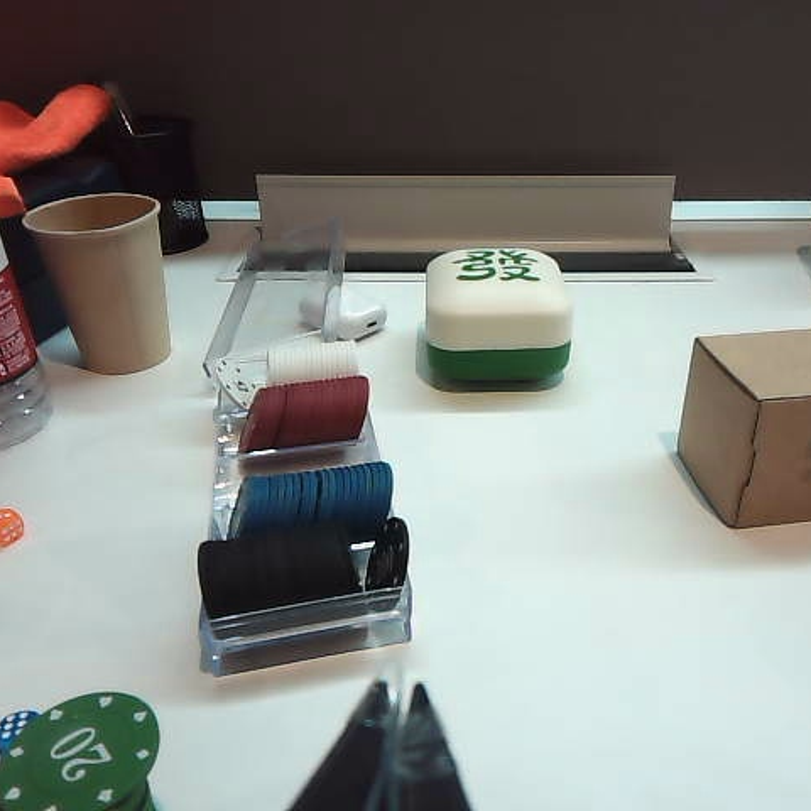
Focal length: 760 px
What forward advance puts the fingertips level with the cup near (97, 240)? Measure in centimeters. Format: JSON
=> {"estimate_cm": 34.7}
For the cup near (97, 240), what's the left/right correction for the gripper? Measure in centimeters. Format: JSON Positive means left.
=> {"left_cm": 19.8}
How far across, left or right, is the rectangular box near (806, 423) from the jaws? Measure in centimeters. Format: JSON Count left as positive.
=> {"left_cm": -14.8}
